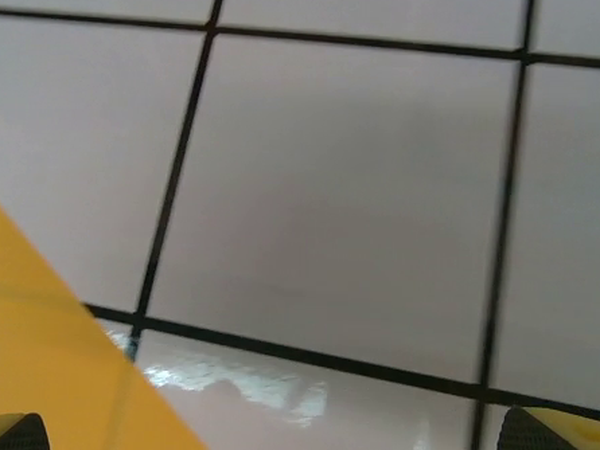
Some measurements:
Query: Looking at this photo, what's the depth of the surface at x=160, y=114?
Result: 0.174 metres
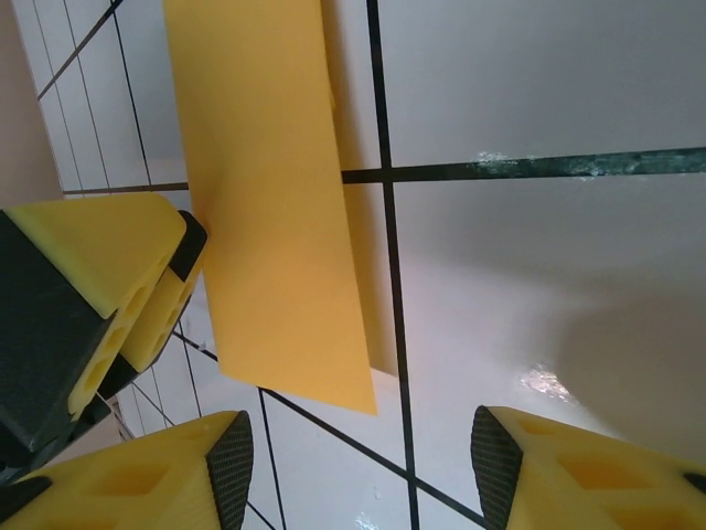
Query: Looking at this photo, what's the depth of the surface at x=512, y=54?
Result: 0.088 metres
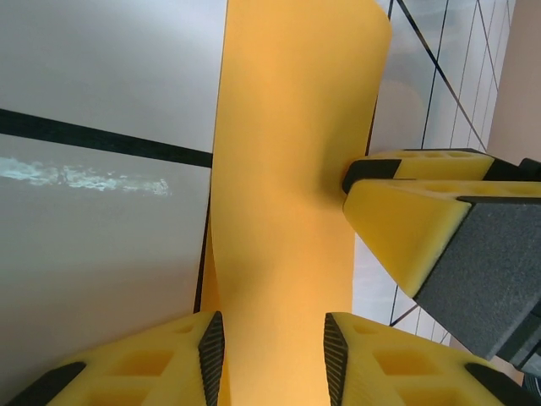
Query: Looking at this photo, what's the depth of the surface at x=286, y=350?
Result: 0.137 metres
